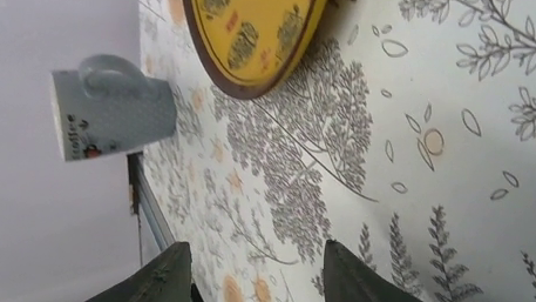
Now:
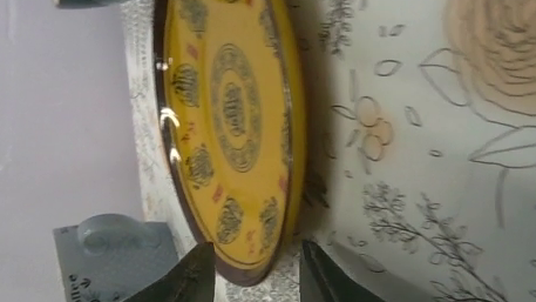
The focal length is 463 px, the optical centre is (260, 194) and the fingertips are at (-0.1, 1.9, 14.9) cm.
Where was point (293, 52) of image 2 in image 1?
out of view
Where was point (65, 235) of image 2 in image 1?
[64, 76]
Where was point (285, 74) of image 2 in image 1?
out of view
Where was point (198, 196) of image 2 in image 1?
[211, 27]
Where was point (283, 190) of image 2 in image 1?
out of view
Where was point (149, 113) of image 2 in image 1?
out of view
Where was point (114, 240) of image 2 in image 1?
[113, 88]
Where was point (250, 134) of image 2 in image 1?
out of view
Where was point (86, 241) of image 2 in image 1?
[86, 80]
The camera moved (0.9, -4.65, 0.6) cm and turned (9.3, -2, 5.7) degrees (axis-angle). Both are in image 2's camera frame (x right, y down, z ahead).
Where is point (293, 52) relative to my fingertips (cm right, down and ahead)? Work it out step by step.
Match in image 1: out of view, so can't triangulate
Depth ≈ 13.7 cm
Right of the camera = (x - centre x) · depth / focal length = (293 - 260) · 13.7 / 463 = 1.0 cm
Down from the camera = (y - centre y) · depth / focal length = (52 - 194) · 13.7 / 463 = -4.2 cm
Offset = (right, down, depth) - fingertips = (1.0, -4.2, 13.7) - (-0.1, 1.9, 14.9) = (1.1, -6.1, -1.2) cm
Is that point where the fingertips would close? no
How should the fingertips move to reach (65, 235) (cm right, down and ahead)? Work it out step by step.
Match in image 1: (64, 76)
Lens distortion: small
Without the rotation = (64, 76) rotated by (-9.3, 2, -5.7) degrees = (81, 173)
Disparity in y = 173 - 235 = -62 px
Pixels from centre = 173 - 194 = -21 px
Depth = (focal length · move down - pixels from centre · move ahead) / disparity = (463 · (-4.65) - (-21) · 0.6) / (-62) = (-2152.95 - (-12.6)) / (-62) = -2140.35 / (-62) = 34.5 cm
Right of the camera ≈ -14.7 cm
Down from the camera ≈ 3.1 cm
Offset = (right, down, depth) - fingertips = (-14.7, 3.1, 34.5) - (-0.1, 1.9, 14.9) = (-14.6, 1.2, 19.6) cm
Is that point where the fingertips would close? no
